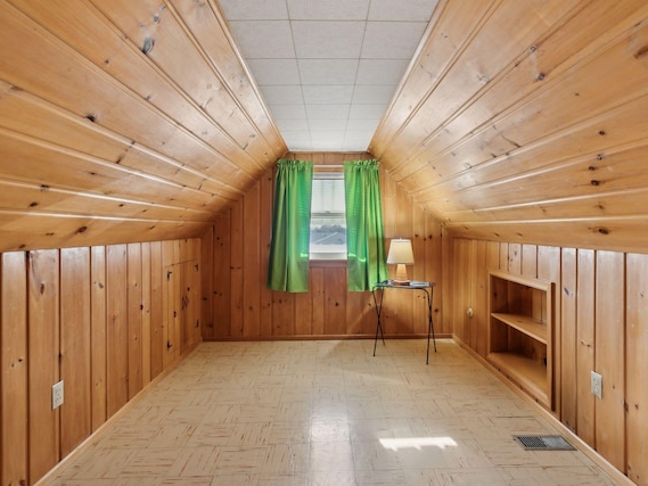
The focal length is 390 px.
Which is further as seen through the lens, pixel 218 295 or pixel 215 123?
pixel 218 295

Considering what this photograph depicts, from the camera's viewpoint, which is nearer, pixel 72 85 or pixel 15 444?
pixel 72 85

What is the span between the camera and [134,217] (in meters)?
2.33

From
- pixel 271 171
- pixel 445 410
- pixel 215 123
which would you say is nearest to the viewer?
pixel 215 123

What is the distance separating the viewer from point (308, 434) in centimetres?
227

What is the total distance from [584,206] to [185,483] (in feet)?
7.35

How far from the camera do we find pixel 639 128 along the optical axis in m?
1.15

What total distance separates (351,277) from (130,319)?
214 cm

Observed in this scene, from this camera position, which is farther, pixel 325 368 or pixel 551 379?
pixel 325 368

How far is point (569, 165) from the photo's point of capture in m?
1.58

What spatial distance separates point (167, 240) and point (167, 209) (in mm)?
716

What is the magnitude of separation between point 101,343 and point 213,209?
5.28ft

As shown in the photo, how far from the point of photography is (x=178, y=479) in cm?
189

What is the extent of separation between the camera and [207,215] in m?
3.66

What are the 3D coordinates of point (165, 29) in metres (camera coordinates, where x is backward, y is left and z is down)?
(-1.25, 0.50, -0.68)

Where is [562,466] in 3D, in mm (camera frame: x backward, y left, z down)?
(-1930, -1189, 1115)

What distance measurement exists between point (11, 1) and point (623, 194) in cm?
193

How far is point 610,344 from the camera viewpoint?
6.23 feet

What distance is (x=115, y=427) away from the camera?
2388mm

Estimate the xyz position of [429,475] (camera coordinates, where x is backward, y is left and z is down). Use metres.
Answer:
(-1.87, -0.51, 1.12)

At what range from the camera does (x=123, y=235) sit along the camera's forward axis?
8.01 feet

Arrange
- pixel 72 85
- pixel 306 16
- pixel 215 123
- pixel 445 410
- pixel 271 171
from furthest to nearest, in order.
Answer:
pixel 271 171
pixel 445 410
pixel 215 123
pixel 306 16
pixel 72 85

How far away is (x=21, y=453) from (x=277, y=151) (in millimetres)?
2891
